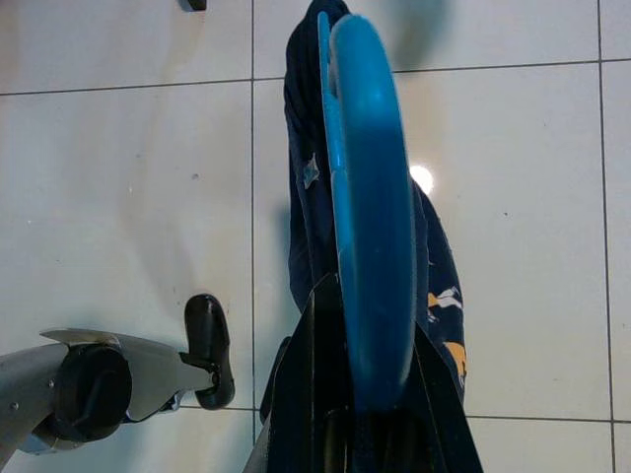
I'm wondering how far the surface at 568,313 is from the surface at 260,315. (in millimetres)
510 mm
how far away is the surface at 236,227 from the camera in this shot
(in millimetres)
679 mm
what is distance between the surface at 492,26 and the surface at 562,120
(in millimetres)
196 mm
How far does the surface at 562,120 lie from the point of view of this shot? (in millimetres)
644 mm
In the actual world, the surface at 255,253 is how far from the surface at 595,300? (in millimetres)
562 mm
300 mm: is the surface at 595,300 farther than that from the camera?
Yes
